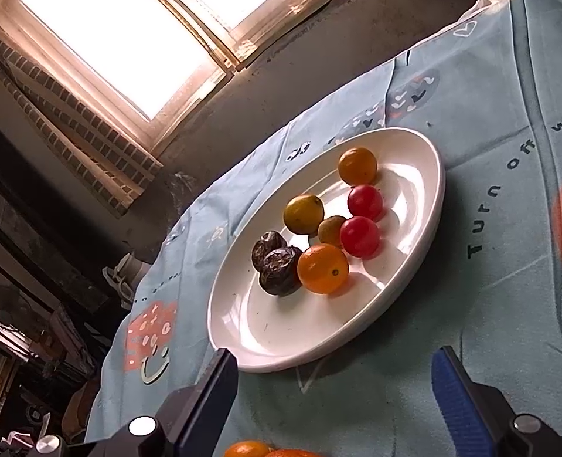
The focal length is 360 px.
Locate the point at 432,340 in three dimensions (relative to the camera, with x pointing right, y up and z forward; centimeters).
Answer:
(8.4, -6.2, 18.2)

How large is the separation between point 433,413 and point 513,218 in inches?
4.85

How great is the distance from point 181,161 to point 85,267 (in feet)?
2.475

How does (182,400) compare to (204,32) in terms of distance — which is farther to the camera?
(204,32)

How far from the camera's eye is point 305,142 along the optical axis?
1.890ft

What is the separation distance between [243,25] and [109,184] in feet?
2.296

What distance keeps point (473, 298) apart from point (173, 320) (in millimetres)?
402

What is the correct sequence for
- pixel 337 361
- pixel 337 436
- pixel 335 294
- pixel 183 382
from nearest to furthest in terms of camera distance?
pixel 337 436 < pixel 337 361 < pixel 335 294 < pixel 183 382

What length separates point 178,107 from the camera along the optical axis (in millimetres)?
1197

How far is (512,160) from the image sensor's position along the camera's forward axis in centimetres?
20.8

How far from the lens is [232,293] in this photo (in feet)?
1.224

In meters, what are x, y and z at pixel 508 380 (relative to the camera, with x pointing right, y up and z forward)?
(0.103, -0.069, 0.130)

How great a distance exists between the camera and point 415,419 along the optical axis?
156 millimetres

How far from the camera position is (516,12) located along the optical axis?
32.1 cm

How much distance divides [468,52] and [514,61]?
3.20 inches

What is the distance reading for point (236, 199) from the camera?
577mm

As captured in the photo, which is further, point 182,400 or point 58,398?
point 58,398

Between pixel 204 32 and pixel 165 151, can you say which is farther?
pixel 165 151

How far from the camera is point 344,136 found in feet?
1.371

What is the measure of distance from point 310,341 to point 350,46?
3.168ft

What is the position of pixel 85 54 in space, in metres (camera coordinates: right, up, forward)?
(-0.839, 0.727, 1.218)

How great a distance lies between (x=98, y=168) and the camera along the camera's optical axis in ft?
3.887

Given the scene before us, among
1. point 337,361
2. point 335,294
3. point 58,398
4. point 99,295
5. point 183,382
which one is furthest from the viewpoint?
point 58,398
